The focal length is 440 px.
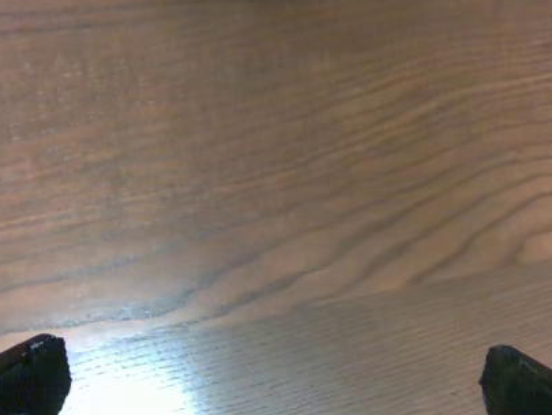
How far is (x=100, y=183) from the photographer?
0.265 m

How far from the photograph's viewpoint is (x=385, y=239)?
0.949 feet

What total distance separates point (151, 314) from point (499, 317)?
9.16 inches

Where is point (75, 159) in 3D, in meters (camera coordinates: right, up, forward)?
(-0.120, 0.029, 0.262)

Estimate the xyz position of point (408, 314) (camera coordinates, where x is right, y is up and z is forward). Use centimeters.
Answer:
(8.8, -7.1, 29.4)

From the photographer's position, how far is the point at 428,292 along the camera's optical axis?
295mm

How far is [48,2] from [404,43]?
0.709ft

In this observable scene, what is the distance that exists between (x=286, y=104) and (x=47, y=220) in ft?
0.529

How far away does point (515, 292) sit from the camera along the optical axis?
30.3 cm

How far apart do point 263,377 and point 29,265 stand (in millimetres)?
161

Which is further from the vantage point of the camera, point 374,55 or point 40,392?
point 374,55

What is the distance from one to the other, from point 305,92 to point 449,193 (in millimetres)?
115

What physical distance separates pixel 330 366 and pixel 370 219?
0.100 metres

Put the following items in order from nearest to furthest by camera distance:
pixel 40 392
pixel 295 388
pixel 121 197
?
pixel 40 392
pixel 121 197
pixel 295 388

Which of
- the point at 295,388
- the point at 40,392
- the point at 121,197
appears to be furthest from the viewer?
the point at 295,388

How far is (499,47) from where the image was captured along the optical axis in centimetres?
29.1

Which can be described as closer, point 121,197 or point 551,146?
point 121,197

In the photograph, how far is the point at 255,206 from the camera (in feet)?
0.910

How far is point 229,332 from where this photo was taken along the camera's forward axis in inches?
11.02

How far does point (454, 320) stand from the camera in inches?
11.75

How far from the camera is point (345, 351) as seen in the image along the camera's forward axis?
0.290 meters

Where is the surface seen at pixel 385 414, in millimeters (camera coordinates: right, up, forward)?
(74, -140, 296)

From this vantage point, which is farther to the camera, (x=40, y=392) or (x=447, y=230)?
(x=447, y=230)
